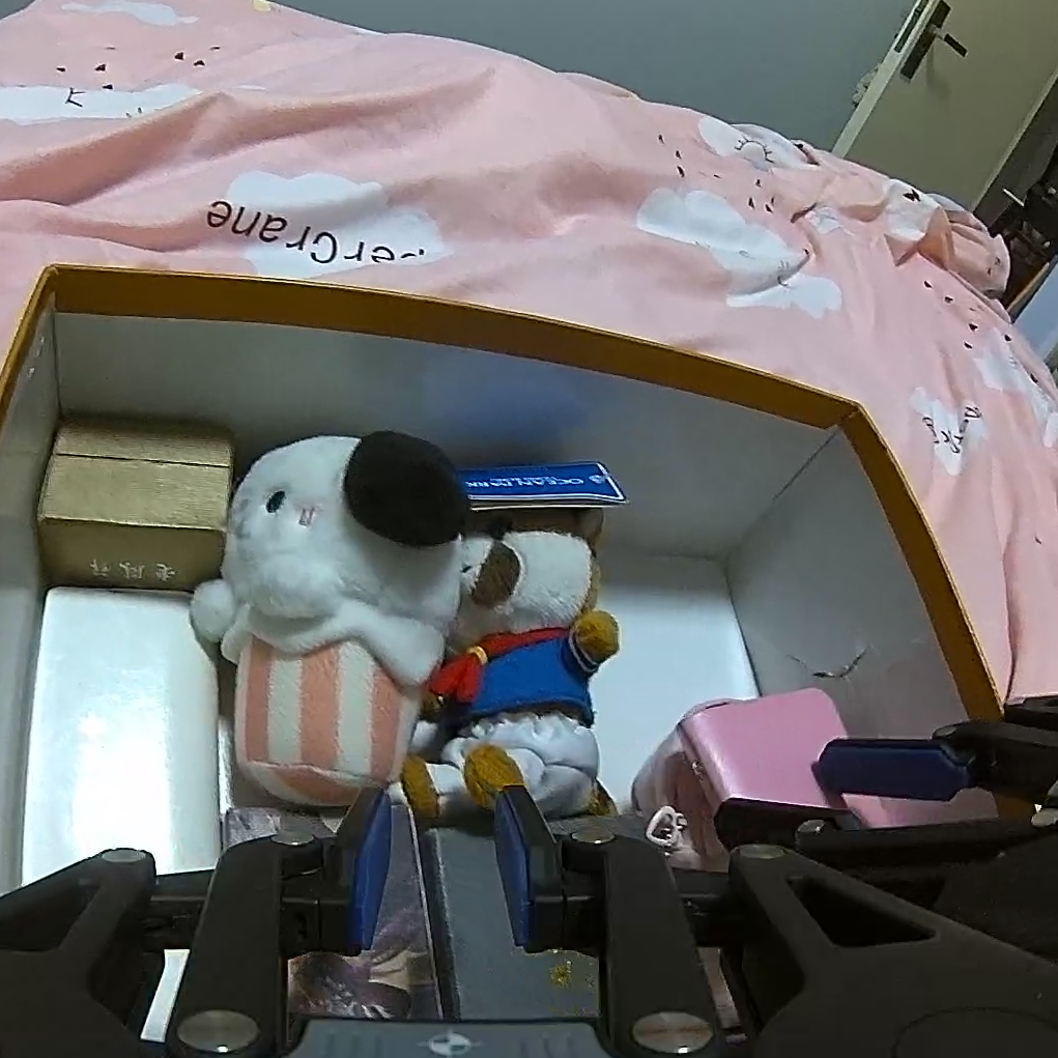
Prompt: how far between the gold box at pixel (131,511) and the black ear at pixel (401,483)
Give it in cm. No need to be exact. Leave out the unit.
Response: 8

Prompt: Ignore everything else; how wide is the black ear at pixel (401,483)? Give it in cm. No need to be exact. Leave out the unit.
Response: 4

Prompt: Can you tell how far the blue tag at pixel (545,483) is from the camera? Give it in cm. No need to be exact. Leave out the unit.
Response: 25

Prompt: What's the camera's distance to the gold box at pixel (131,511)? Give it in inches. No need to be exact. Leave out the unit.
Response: 8

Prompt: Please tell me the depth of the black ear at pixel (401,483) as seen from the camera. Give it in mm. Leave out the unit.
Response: 202

